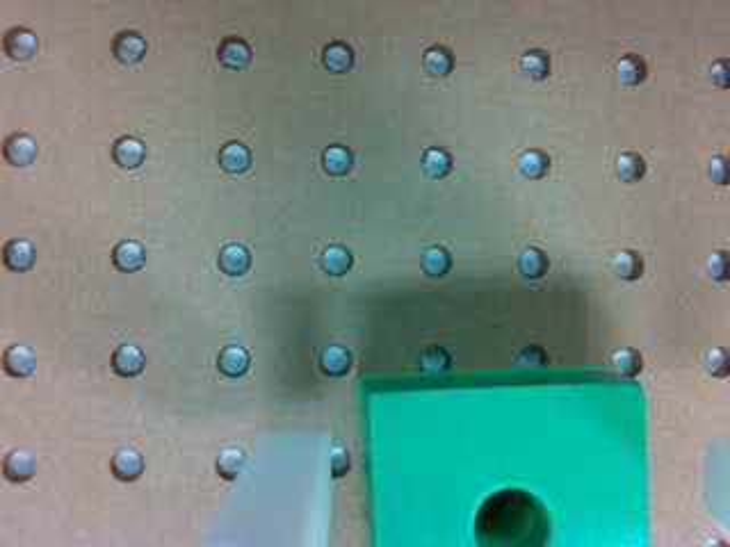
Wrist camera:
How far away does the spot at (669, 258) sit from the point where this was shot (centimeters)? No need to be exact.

18 centimeters

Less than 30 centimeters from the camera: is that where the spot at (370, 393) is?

yes

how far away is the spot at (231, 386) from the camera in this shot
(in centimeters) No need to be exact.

17 centimeters

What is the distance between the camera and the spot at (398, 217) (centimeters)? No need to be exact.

18 centimeters

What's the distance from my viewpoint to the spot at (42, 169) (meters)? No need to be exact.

0.17 meters

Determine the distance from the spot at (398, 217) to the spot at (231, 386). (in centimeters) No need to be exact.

6 centimeters

